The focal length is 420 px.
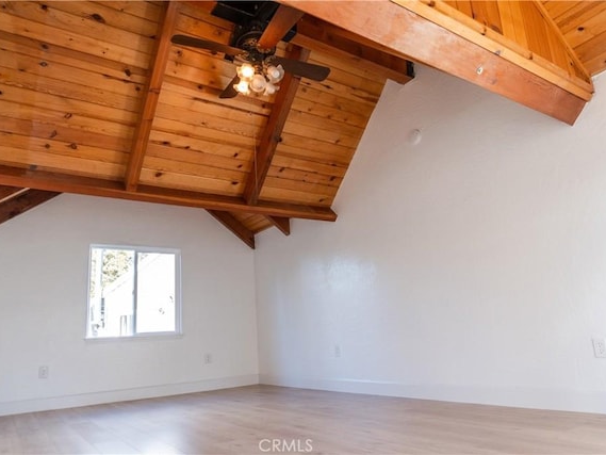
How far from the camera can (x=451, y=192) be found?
12.1 ft

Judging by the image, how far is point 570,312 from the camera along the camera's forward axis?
2.83 m

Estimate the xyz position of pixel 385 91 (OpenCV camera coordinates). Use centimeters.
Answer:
(85, -141, 440)

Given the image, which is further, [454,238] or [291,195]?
[291,195]

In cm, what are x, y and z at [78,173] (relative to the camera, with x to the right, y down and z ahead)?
(-197, -48, 371)

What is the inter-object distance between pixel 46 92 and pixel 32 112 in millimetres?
202

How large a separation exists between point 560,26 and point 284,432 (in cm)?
316

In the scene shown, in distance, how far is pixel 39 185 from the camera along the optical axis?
3.47 metres

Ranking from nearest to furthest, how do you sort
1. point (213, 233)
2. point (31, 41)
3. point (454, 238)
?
point (31, 41)
point (454, 238)
point (213, 233)

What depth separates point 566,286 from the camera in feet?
9.42

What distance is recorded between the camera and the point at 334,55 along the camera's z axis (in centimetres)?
364

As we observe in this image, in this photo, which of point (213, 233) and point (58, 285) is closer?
point (58, 285)

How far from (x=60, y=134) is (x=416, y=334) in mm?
3483

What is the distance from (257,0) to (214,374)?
4.44 metres

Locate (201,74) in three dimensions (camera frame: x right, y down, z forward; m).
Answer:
(-0.85, -1.29, 3.58)

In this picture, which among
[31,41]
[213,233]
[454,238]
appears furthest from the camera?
[213,233]

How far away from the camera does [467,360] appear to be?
340 cm

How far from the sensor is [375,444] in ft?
7.70

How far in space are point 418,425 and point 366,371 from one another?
1522 millimetres

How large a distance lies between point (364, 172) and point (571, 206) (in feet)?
6.86

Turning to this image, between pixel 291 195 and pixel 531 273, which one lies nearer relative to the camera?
pixel 531 273

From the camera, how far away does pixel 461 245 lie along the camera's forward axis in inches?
140

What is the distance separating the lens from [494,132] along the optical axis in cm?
339
